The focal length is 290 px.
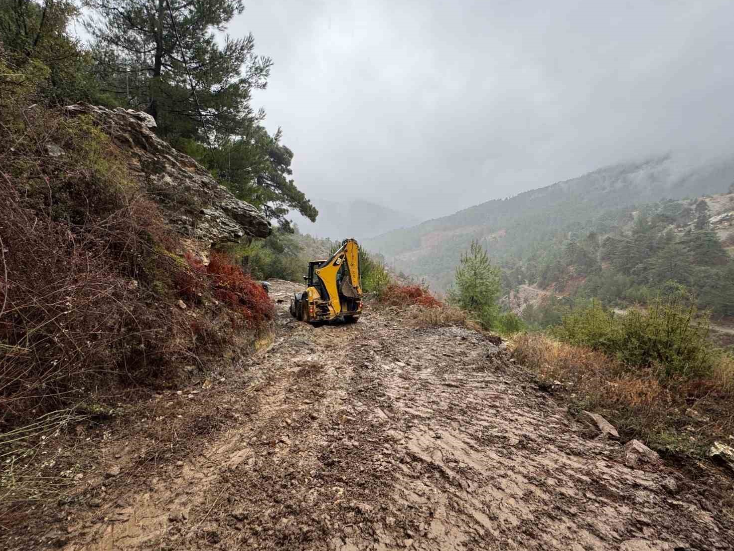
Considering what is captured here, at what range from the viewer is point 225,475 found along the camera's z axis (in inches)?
91.5

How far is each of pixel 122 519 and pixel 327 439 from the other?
1483 mm

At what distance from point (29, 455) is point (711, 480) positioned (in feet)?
17.8

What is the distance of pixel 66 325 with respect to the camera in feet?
8.64

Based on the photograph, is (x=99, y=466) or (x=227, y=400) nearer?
(x=99, y=466)

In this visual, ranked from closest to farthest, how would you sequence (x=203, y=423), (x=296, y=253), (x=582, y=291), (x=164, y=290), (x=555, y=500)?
1. (x=555, y=500)
2. (x=203, y=423)
3. (x=164, y=290)
4. (x=296, y=253)
5. (x=582, y=291)

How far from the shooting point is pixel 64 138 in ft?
13.1

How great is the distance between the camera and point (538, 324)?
140ft

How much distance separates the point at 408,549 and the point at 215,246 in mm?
6829

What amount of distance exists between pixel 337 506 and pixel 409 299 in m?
8.91

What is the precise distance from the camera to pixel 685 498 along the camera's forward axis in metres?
2.22

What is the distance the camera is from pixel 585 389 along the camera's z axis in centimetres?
387

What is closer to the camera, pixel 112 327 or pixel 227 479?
pixel 227 479

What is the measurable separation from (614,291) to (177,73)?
7549 centimetres

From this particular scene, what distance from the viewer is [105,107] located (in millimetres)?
6300

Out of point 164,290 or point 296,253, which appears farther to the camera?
point 296,253

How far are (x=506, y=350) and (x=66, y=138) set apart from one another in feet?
25.3

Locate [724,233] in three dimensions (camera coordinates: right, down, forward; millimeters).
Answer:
(91882, -10812, 72884)

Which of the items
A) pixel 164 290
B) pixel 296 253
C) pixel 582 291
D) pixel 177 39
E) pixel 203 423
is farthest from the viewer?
pixel 582 291

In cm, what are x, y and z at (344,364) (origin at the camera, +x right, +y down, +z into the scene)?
(-37, 147, 486)

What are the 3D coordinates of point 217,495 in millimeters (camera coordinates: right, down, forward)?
(-1066, 1574, 2133)

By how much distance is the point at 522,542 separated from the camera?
72.8 inches

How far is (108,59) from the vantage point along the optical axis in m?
8.60
